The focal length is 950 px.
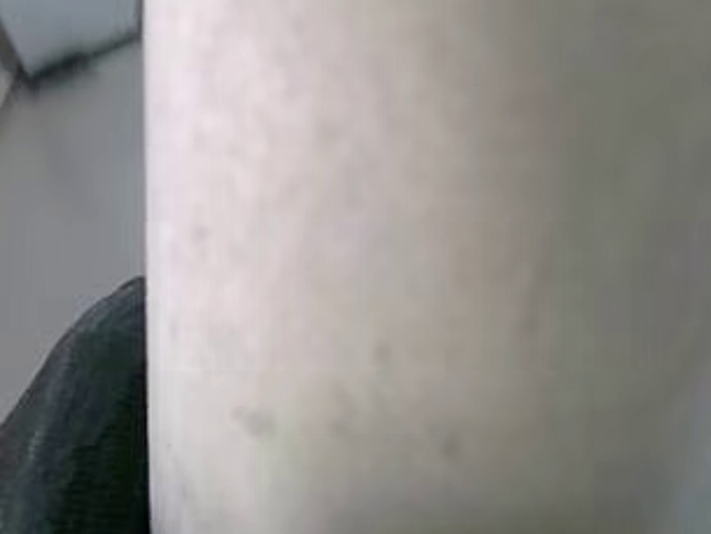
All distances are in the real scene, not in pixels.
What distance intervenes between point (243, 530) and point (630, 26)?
39 mm

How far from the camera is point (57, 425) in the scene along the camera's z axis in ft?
0.224

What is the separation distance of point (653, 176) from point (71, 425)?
0.140ft

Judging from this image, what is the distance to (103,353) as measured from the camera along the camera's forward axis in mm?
76

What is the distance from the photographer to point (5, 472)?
0.217 feet

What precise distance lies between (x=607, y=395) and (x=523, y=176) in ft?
0.050

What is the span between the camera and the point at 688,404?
0.063 m

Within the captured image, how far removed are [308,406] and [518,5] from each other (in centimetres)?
2.7

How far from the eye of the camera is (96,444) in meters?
0.066

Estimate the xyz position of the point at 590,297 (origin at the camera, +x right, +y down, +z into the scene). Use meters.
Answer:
(0.014, 0.002, 0.058)

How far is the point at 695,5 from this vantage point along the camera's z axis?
53mm

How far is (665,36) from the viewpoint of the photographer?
0.053m

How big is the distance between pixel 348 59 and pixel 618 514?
1.38 inches

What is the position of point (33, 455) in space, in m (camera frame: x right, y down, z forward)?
(-0.022, 0.013, 0.066)

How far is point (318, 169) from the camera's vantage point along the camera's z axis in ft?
0.185

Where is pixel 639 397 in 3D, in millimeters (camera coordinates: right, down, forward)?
(18, 8, 61)

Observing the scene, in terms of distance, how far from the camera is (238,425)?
61 millimetres

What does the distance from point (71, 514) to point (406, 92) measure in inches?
1.35
